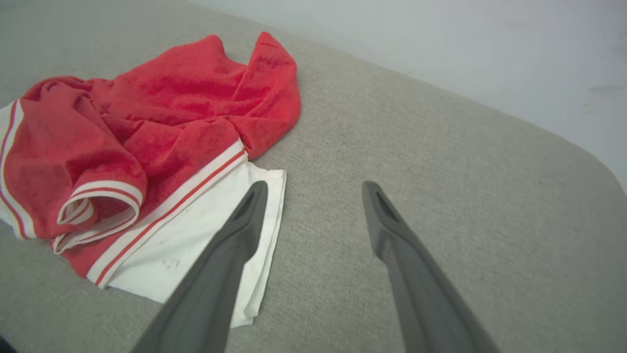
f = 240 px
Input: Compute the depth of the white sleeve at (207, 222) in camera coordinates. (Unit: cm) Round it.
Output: The camera is 20 centimetres from the white sleeve at (207, 222).
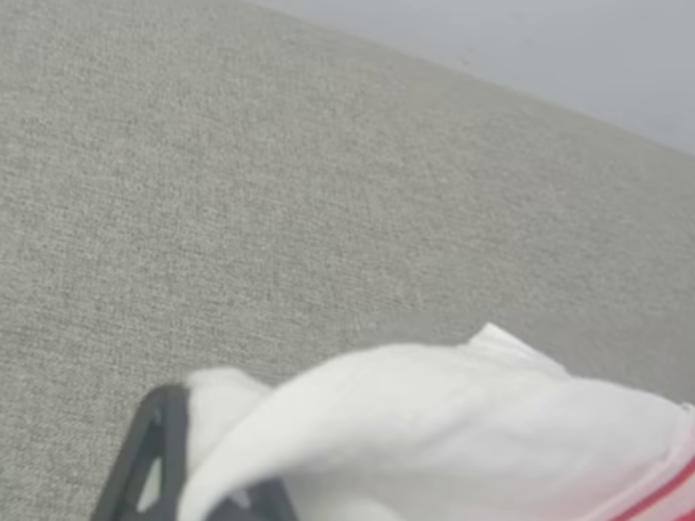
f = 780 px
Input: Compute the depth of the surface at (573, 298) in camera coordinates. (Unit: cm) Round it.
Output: The camera is 30 centimetres from the surface at (573, 298).
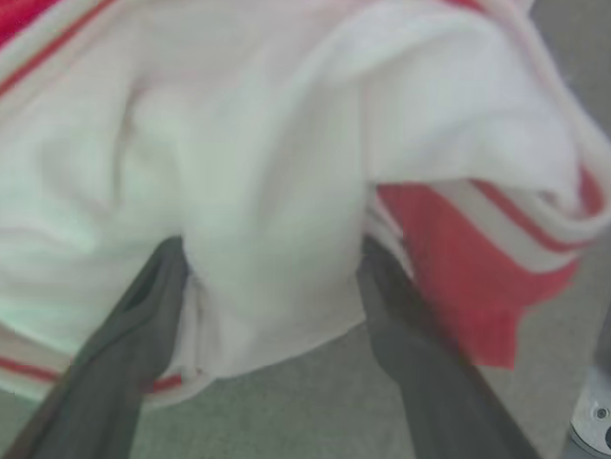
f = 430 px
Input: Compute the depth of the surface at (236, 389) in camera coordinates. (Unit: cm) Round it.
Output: The camera is 11 centimetres from the surface at (236, 389).
